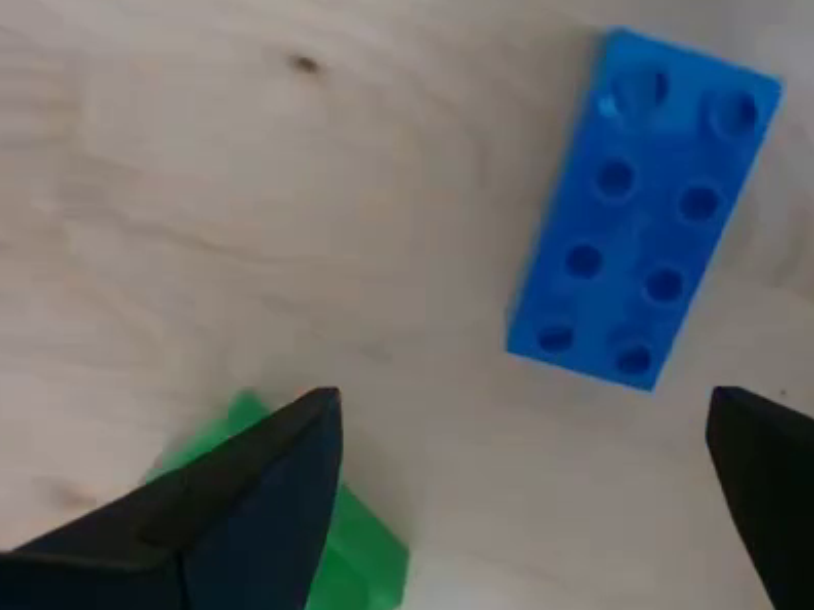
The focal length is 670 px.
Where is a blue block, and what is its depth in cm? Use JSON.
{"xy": [644, 204], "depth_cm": 11.8}
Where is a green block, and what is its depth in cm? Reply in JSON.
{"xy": [362, 559], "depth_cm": 15.9}
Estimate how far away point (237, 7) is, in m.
0.132
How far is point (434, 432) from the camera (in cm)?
16.2
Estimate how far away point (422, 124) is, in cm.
13.7
